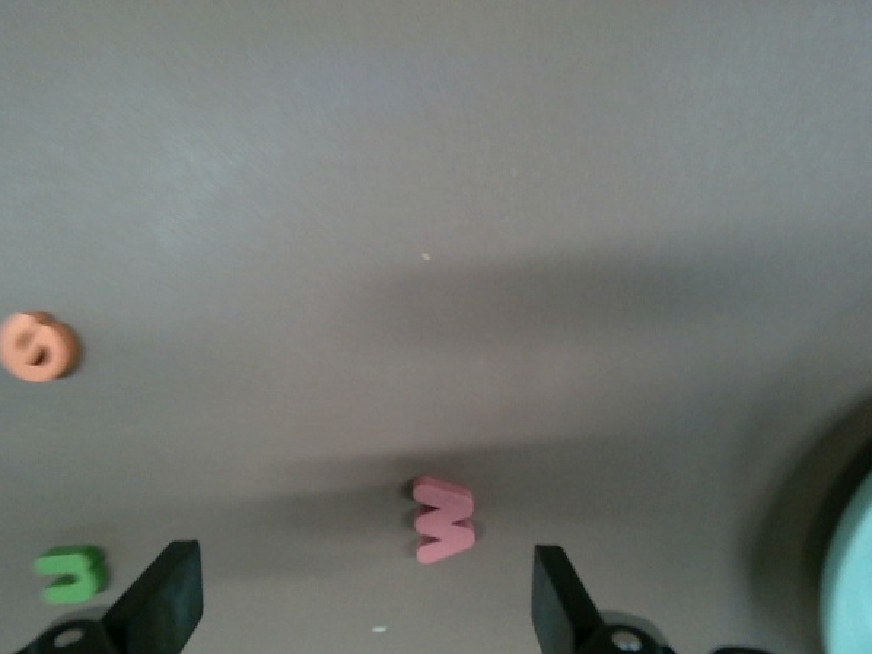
offset from gripper axis to the pale mint-green plate located at [847, 570] (millimeters; use signs: + is left and up): -174, -26
fingertip plane to the pale mint-green plate located at [847, 570] (millimeters): 40
